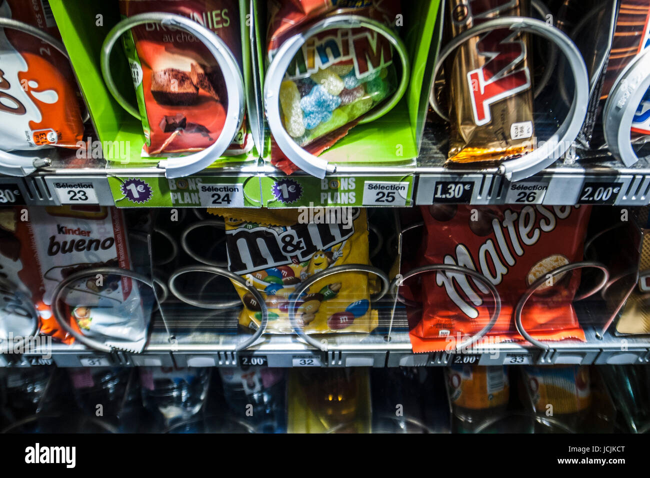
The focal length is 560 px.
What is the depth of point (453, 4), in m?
0.34
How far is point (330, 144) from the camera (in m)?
0.37
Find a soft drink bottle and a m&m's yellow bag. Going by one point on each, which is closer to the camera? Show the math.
Soft drink bottle: pixel (559, 397), depth ≈ 53.1 cm
M&m's yellow bag: pixel (298, 261), depth ≈ 44.8 cm
Comparison: 44.8 < 53.1
Closer: m&m's yellow bag
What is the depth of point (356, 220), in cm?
44.3
